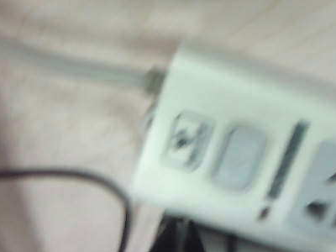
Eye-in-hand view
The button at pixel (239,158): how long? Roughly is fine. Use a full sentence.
Based on the photo, the length of the button at pixel (239,158) is estimated at 2 centimetres.
